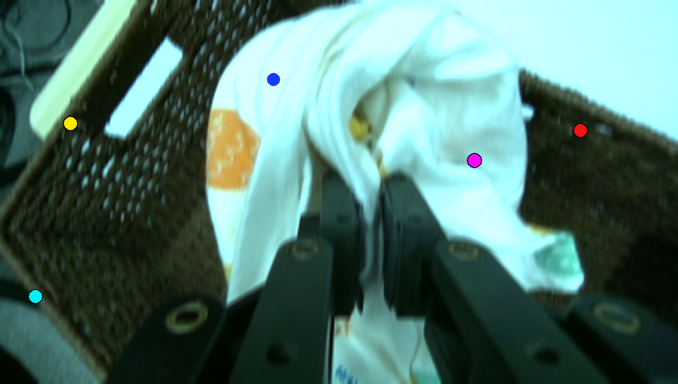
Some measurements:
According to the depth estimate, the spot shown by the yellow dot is 0.22 metres from the camera.
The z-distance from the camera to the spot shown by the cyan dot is 0.20 metres.
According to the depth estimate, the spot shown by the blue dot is 0.12 metres from the camera.
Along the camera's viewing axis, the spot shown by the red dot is 0.17 metres out.
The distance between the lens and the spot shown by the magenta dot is 0.15 metres.
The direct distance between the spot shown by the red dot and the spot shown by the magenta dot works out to 0.07 metres.
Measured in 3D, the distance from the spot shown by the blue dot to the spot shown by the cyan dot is 0.20 metres.
